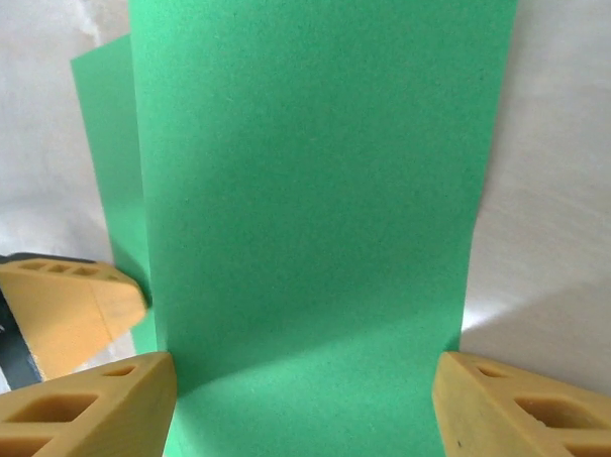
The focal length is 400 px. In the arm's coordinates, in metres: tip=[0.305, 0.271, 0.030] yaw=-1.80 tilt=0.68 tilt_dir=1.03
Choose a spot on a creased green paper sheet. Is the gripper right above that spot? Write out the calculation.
Creased green paper sheet: at (316, 120)
Spot straight below the gripper: (335, 347)
Gap right in the image ~ -0.006 m
Gap up in the image ~ 0.056 m
Image right, in the arm's axes = (cos(yaw), sin(yaw)) = (cos(-1.80), sin(-1.80)) = (-0.227, -0.974)
Image up, in the arm's axes = (-sin(yaw), cos(yaw)) = (0.974, -0.227)
Move = gap right * image right + gap up * image up = -0.006 * (-0.227, -0.974) + 0.056 * (0.974, -0.227) = (0.056, -0.007) m
New position = tip + move = (0.305, 0.271) + (0.056, -0.007) = (0.361, 0.264) m
Length of the move = sqrt(0.056**2 + (-0.007)**2) = 0.056 m
Lined up (within 0.02 m)? 0.056 >= 0.02, so no
